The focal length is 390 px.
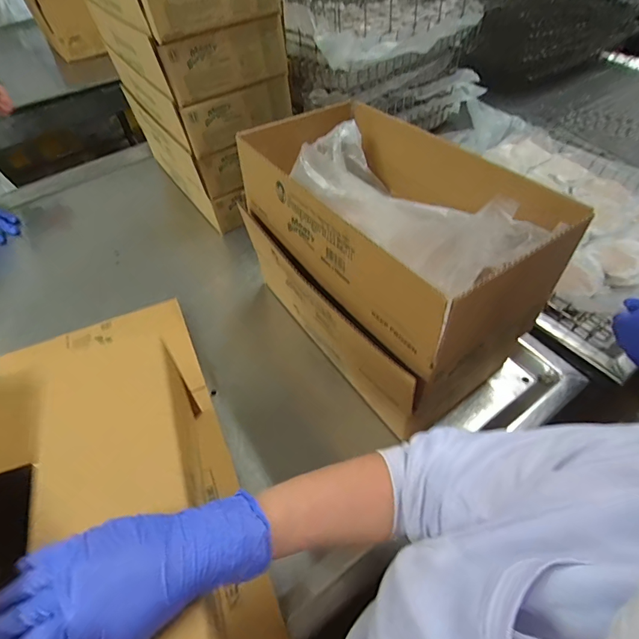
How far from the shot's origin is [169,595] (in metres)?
0.24

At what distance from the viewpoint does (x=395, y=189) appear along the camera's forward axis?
2.139ft

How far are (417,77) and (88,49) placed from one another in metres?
1.31

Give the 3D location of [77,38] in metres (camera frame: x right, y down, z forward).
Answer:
(-0.880, -1.022, 1.424)

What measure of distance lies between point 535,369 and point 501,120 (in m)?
0.65

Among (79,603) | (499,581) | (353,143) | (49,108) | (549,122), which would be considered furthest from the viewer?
(49,108)

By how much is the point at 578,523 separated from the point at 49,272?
1.03 m

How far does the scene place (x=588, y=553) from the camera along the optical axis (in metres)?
0.20

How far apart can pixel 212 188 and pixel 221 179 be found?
2.7 cm

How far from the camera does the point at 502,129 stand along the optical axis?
0.94 m

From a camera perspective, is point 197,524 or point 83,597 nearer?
point 83,597

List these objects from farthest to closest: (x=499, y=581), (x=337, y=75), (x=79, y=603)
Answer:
1. (x=337, y=75)
2. (x=79, y=603)
3. (x=499, y=581)

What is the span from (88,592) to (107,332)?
0.52 metres

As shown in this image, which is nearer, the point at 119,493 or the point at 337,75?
the point at 119,493

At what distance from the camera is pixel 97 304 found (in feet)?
2.63

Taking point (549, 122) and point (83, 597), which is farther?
point (549, 122)

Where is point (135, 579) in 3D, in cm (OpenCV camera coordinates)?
(-11.0, 15.5, 23.3)

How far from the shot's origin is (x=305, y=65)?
804mm

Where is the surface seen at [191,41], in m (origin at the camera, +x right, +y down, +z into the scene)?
(-0.196, -0.423, 0.596)

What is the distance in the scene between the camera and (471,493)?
0.931 ft

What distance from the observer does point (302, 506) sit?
0.30 m

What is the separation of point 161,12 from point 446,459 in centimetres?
67.6

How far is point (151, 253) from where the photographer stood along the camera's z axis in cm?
79.7
